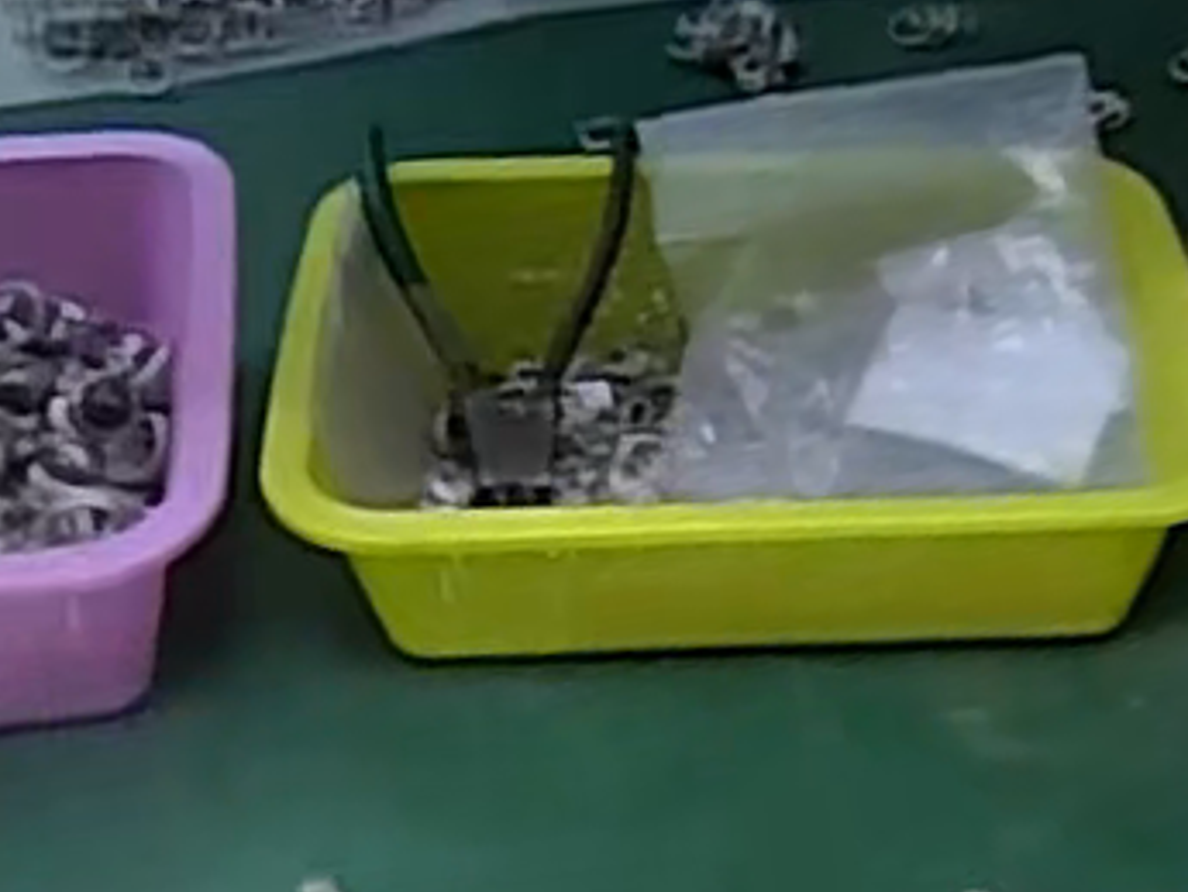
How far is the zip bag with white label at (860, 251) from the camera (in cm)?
67.6
